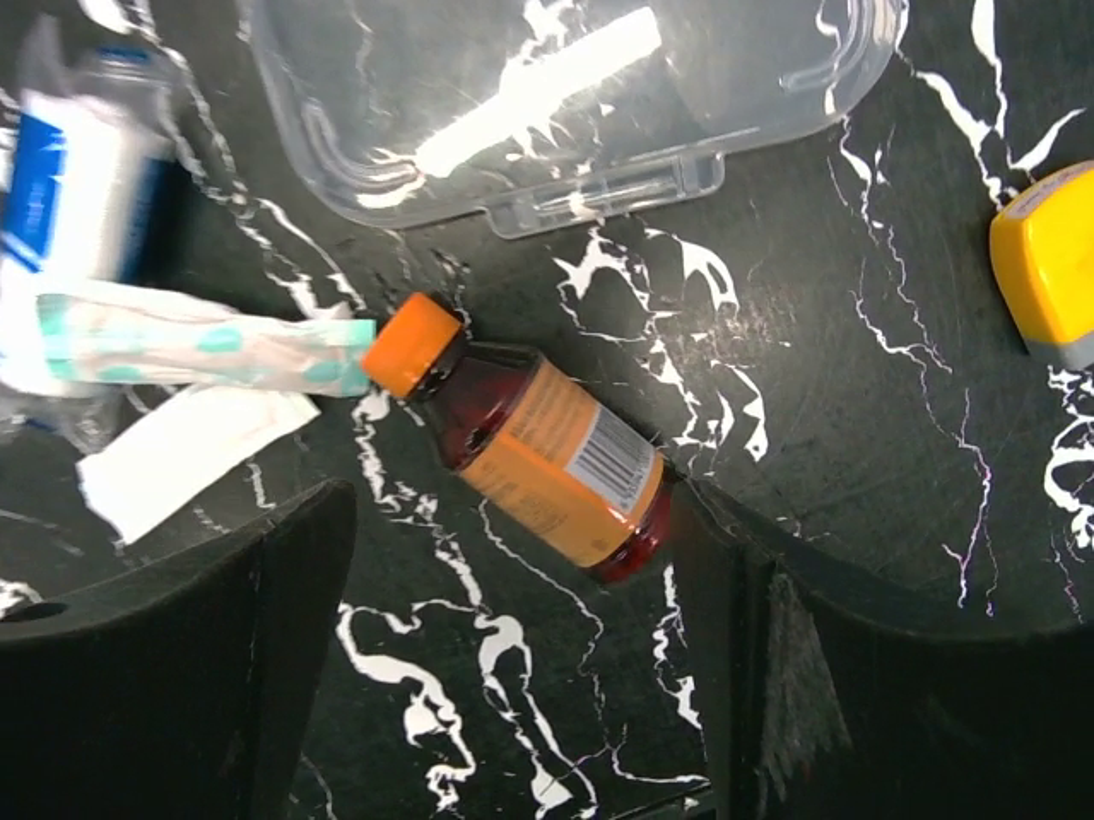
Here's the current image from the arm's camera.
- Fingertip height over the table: 77mm.
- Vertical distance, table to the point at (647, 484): 38mm.
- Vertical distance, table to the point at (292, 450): 0mm.
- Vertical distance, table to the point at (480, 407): 41mm.
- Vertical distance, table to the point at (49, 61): 20mm.
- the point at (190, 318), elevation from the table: 27mm.
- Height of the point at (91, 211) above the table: 28mm.
